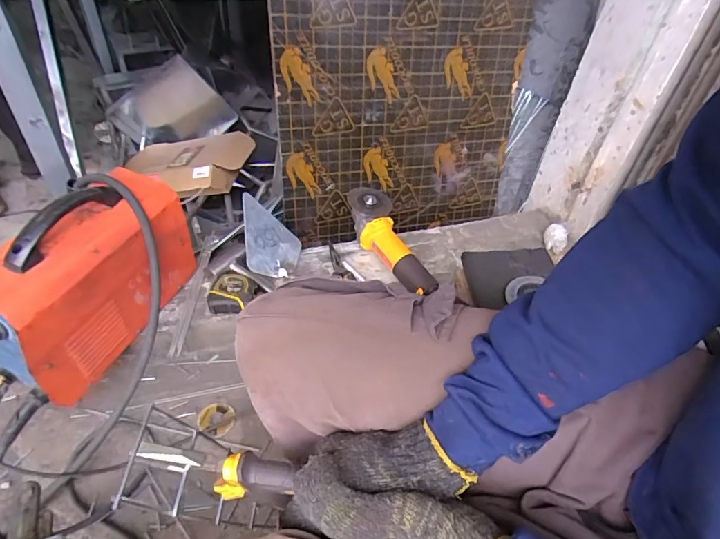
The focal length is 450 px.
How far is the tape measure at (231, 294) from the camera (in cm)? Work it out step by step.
Opposite edges: (206, 295), (257, 295)
True size ~ 9.3 cm
Apparent size = 257 - 206 = 51 px
Distance = focal length * true size / apparent size = 450 * 9.3 / 51 = 82.1 cm
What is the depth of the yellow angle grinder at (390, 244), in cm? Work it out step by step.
Opposite edges: (358, 187), (419, 294)
True size ~ 25.8 cm
Apparent size = sqrt((419 - 358)**2 + (294 - 187)**2) = 123 px
Distance = focal length * true size / apparent size = 450 * 25.8 / 123 = 94.4 cm
